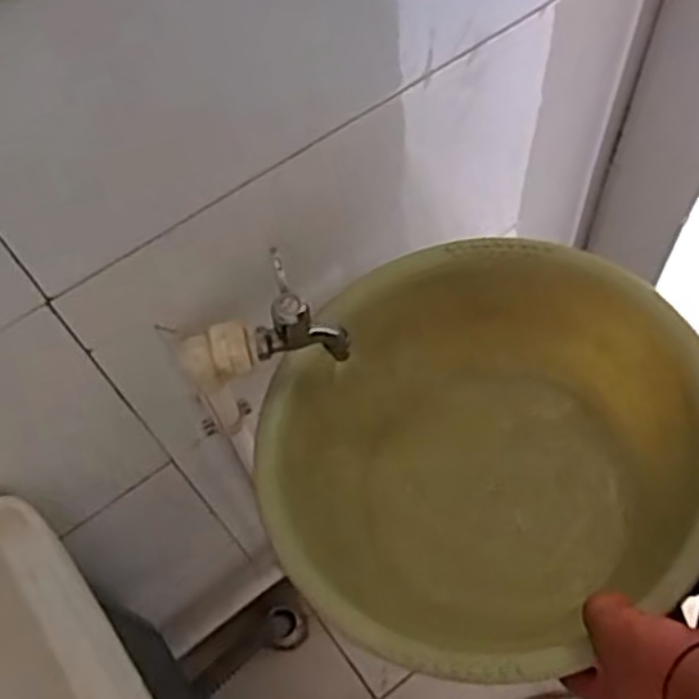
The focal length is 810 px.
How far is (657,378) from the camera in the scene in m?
0.65

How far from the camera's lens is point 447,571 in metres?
0.70

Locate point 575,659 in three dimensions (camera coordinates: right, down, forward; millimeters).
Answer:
(150, 207, 535)

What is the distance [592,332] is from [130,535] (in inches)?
26.14

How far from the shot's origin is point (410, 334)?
752mm

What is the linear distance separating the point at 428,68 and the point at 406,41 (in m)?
0.04

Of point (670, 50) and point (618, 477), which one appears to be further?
point (670, 50)

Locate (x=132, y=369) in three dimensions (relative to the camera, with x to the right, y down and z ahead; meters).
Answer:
(-0.172, 0.016, 0.647)

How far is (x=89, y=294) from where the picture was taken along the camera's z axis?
556 millimetres

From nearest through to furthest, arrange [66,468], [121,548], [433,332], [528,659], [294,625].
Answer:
1. [528,659]
2. [66,468]
3. [433,332]
4. [121,548]
5. [294,625]

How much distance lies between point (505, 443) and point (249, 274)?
0.28 meters

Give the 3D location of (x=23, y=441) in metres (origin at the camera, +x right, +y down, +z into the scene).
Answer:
(-0.246, 0.069, 0.617)

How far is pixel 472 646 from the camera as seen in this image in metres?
0.66

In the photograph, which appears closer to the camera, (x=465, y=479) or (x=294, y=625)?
(x=465, y=479)

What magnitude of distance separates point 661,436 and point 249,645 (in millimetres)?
728

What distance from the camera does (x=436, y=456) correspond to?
73.9 centimetres

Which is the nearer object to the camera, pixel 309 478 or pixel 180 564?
pixel 309 478

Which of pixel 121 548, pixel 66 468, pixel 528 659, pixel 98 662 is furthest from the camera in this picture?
pixel 121 548

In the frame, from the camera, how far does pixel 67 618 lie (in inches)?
23.70

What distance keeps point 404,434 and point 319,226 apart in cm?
21.3

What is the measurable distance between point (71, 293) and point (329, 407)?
0.868ft

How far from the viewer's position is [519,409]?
0.75 meters

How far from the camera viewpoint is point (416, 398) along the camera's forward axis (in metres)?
0.75
